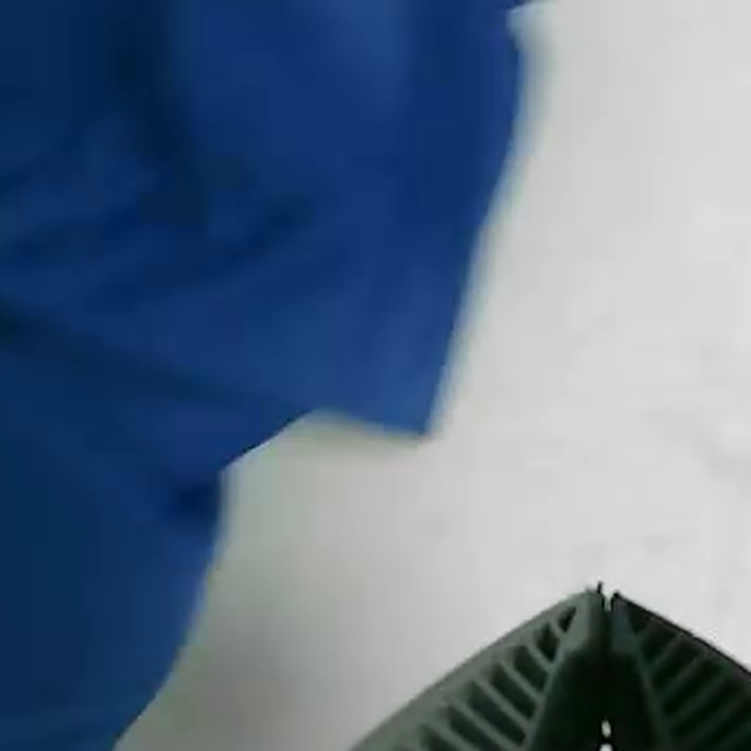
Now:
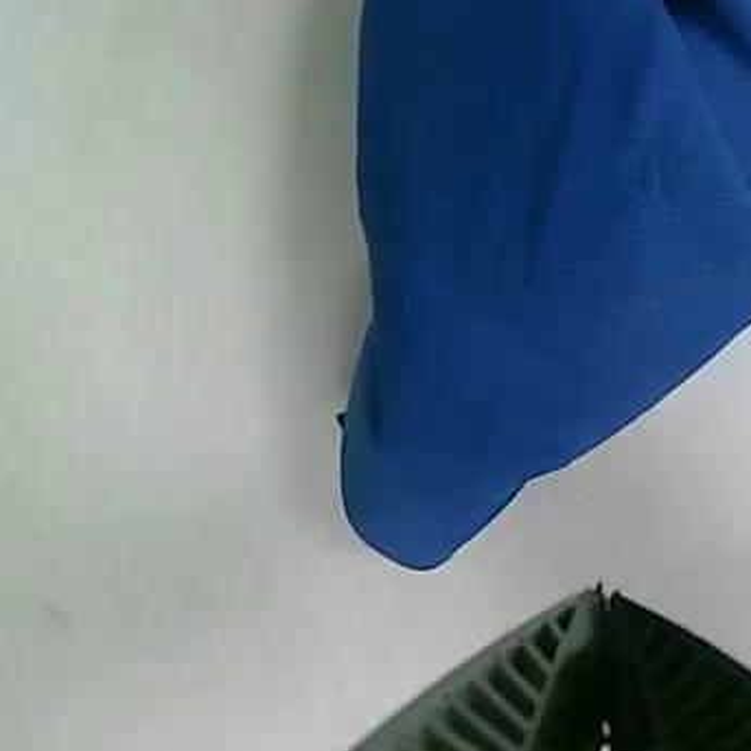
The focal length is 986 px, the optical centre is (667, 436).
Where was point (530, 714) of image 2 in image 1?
on the gripper
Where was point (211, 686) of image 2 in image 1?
out of view
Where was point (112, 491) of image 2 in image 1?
out of view
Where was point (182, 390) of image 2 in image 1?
out of view
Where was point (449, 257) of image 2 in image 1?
out of view
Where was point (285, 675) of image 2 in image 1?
out of view
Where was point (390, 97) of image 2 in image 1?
out of view
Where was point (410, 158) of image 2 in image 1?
out of view
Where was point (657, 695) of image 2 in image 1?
on the gripper
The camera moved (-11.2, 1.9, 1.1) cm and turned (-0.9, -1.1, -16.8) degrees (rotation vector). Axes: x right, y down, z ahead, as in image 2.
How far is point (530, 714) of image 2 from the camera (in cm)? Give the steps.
Same point in image 1: it moves with the camera, so can't triangulate
Depth by eye ≈ 10.2 cm
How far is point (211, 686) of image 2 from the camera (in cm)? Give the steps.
Same point in image 1: out of view, so can't triangulate
Depth by eye ≈ 26.2 cm
